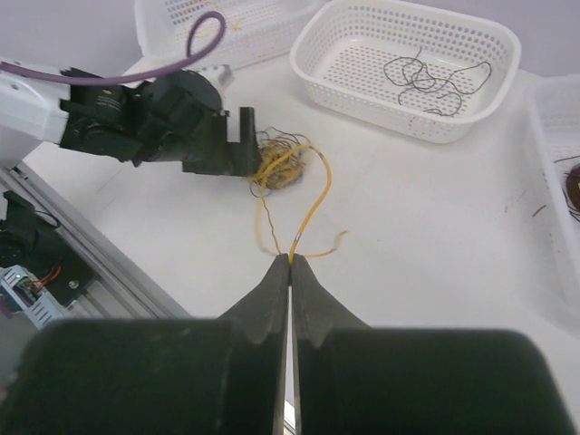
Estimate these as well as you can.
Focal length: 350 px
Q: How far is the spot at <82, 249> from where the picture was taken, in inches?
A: The spot at <82, 249> sits about 23.8 inches away.
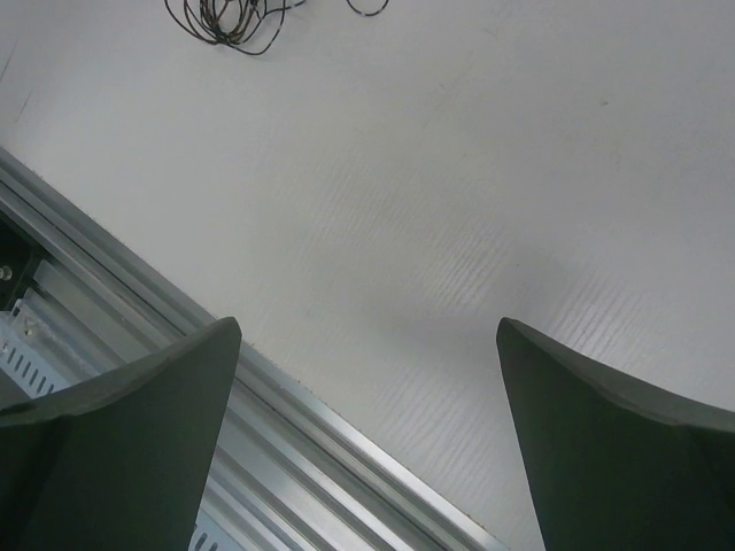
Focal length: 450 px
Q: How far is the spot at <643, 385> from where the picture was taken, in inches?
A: The spot at <643, 385> sits about 3.5 inches away.
